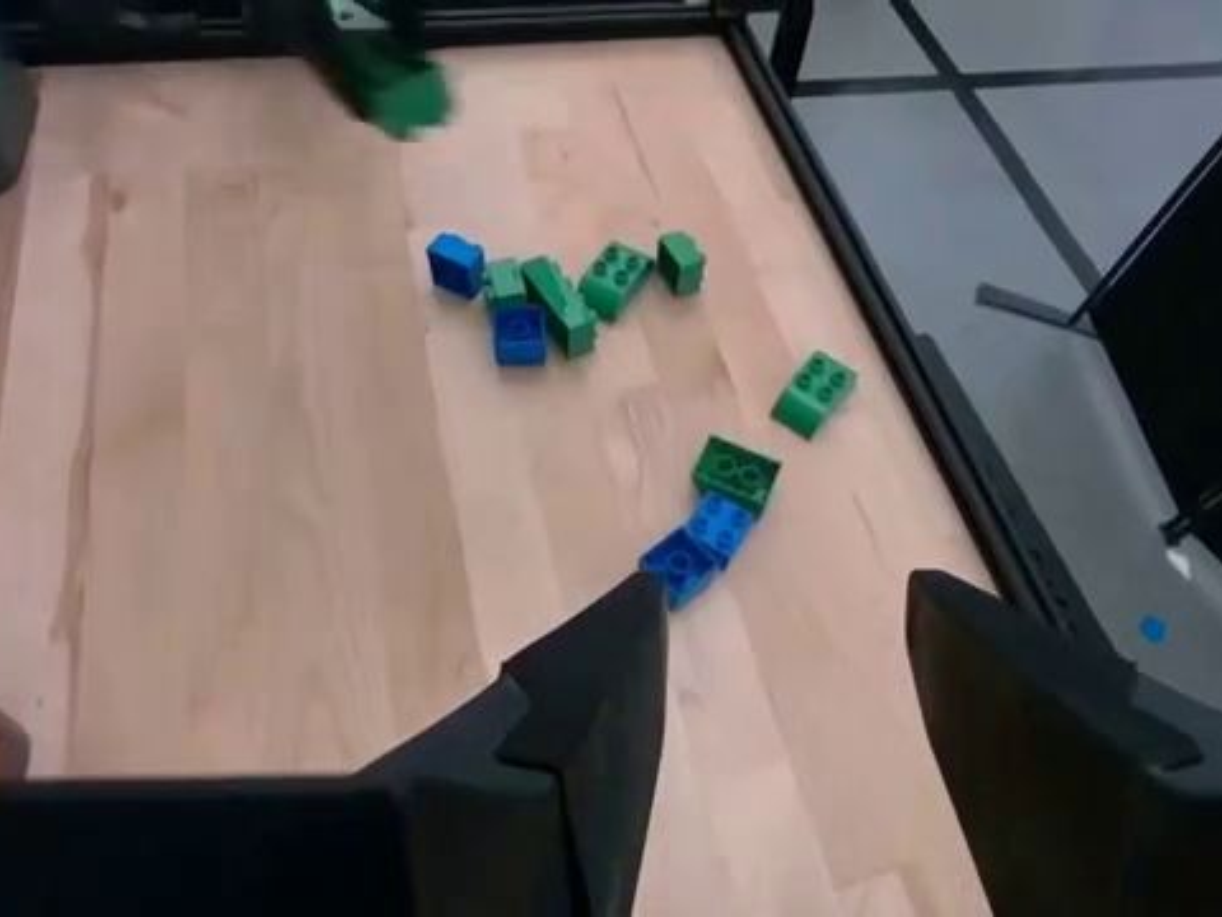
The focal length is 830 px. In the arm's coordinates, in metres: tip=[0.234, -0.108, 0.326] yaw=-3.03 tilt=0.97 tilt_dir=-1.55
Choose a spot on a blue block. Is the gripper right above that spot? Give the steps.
Blue block: at (686, 571)
Going straight down, the gripper lands at: (642, 914)
Error right in the image ≈ 0.014 m
Error up in the image ≈ 0.164 m
Image right, in the arm's axes = (cos(yaw), sin(yaw)) = (cos(-3.03), sin(-3.03)) = (-0.994, -0.111)
Image up, in the arm's axes = (-sin(yaw), cos(yaw)) = (0.111, -0.994)
Move = error right · image right + error up · image up = 0.014 · (-0.994, -0.111) + 0.164 · (0.111, -0.994) = (0.004, -0.165) m
New position = tip + move = (0.234, -0.108) + (0.004, -0.165) = (0.238, -0.273) m
Distance to move = √(0.004² + (-0.165)²) = 0.165 m
Lined up (within 0.02 m)? 0.165 ≥ 0.02, so no
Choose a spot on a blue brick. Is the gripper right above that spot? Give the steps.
Blue brick: at (719, 526)
Going straight down, the gripper lands at: (642, 914)
Error right in the image ≈ 0.033 m
Error up in the image ≈ 0.195 m
Image right, in the arm's axes = (cos(yaw), sin(yaw)) = (cos(-3.03), sin(-3.03)) = (-0.994, -0.111)
Image up, in the arm's axes = (-sin(yaw), cos(yaw)) = (0.111, -0.994)
Move = error right · image right + error up · image up = 0.033 · (-0.994, -0.111) + 0.195 · (0.111, -0.994) = (-0.011, -0.197) m
New position = tip + move = (0.234, -0.108) + (-0.011, -0.197) = (0.223, -0.305) m
Distance to move = √((-0.011)² + (-0.197)²) = 0.197 m
Lined up (within 0.02 m)? 0.197 ≥ 0.02, so no
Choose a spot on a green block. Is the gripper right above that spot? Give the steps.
Green block: at (821, 385)
Going straight down, the gripper lands at: (642, 914)
Error right in the image ≈ 0.099 m
Error up in the image ≈ 0.304 m
Image right, in the arm's axes = (cos(yaw), sin(yaw)) = (cos(-3.03), sin(-3.03)) = (-0.994, -0.111)
Image up, in the arm's axes = (-sin(yaw), cos(yaw)) = (0.111, -0.994)
Move = error right · image right + error up · image up = 0.099 · (-0.994, -0.111) + 0.304 · (0.111, -0.994) = (-0.065, -0.313) m
New position = tip + move = (0.234, -0.108) + (-0.065, -0.313) = (0.169, -0.421) m
Distance to move = √((-0.065)² + (-0.313)²) = 0.320 m
Lined up (within 0.02 m)? 0.320 ≥ 0.02, so no
